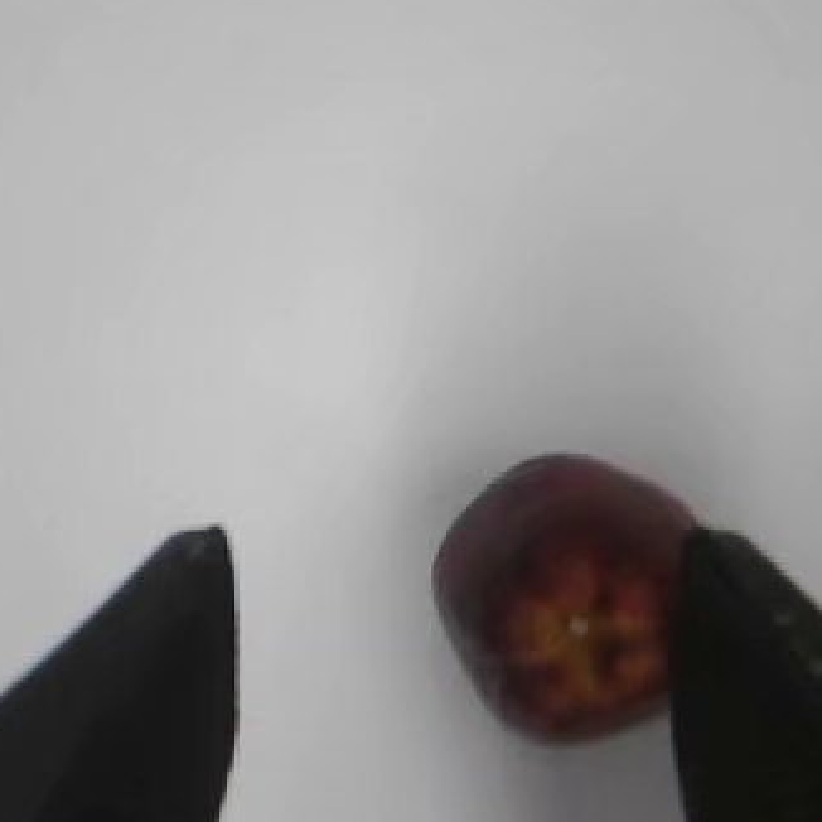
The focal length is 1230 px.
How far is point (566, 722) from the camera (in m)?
0.289
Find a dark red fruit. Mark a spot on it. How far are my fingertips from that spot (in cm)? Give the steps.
Where the fingertips would meet: at (456, 627), depth ≈ 12.0 cm
Dark red fruit: at (558, 566), depth ≈ 28.6 cm
Ahead = object depth − fingertip depth = 28.6 − 12.0 = 16.6 cm
Right of the fingertips ≈ 2.7 cm
Down from the fingertips ≈ 3.1 cm
Total distance = √(ahead² + right² + down²) = √(16.6² + 2.7² + 3.1²) = 17.1 cm
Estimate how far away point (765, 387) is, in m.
0.361
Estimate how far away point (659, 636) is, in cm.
28.5
